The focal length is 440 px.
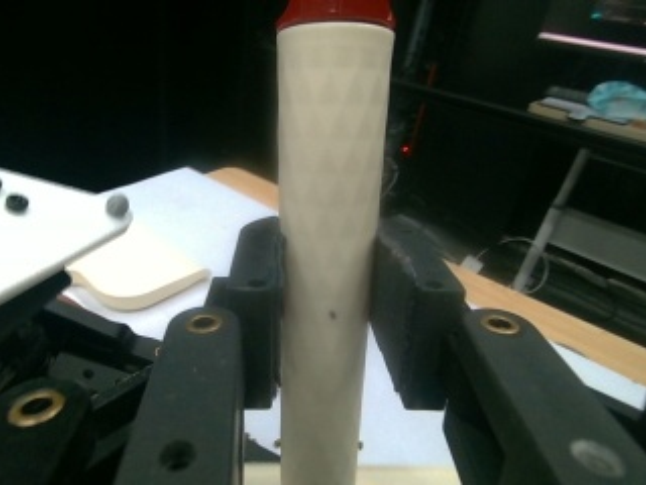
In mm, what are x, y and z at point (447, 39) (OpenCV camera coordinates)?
(477, -786, 1730)

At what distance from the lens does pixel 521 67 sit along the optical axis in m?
1.612

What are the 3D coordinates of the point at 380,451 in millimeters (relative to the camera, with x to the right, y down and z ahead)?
(39, 143, 304)

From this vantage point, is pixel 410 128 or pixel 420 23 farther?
pixel 410 128

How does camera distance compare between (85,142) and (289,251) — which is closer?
(289,251)

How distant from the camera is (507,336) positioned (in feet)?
0.235

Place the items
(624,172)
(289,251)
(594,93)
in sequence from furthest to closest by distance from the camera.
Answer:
1. (624,172)
2. (594,93)
3. (289,251)

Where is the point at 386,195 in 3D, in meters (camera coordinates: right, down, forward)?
(0.291, -0.221, 2.066)

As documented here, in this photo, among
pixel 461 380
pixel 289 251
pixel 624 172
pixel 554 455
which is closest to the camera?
pixel 554 455

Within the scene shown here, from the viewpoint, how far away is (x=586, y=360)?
1.385ft

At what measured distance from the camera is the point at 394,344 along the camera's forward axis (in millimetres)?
85

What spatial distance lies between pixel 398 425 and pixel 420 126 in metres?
1.781

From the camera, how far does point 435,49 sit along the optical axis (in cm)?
177.0

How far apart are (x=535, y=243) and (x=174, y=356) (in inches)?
69.55

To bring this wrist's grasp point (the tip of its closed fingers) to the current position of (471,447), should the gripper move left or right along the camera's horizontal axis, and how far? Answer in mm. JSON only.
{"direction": "right", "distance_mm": 23}

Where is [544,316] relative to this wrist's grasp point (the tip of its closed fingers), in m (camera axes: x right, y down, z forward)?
(0.243, 0.075, 0.389)

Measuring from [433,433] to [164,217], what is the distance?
377 mm

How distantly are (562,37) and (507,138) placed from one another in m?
0.360

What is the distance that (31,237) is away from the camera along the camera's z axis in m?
0.099

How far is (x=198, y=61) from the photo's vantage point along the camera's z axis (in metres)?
1.324

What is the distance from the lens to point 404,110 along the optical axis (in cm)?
191.8

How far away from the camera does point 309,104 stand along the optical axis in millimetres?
85

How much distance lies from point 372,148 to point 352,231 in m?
0.017

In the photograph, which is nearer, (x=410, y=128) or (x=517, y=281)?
(x=517, y=281)

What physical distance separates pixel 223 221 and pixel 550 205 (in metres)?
1.456

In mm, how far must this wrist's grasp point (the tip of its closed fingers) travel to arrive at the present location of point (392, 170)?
1933

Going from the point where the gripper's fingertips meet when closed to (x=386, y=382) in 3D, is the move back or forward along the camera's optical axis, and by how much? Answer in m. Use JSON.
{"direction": "forward", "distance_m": 0.245}
